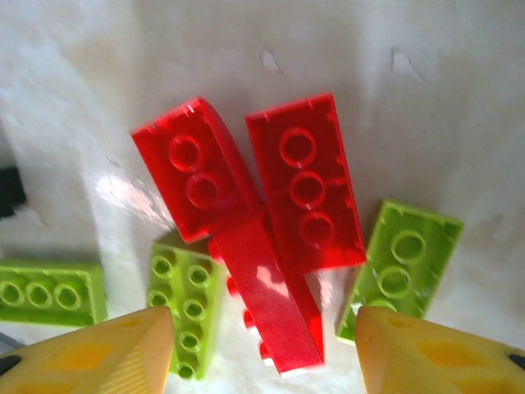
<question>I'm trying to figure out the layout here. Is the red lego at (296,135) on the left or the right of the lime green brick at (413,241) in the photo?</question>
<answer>left</answer>
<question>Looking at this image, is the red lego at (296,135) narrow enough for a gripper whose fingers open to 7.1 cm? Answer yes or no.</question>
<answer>yes</answer>
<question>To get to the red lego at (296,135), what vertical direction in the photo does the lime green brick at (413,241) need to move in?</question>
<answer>up</answer>
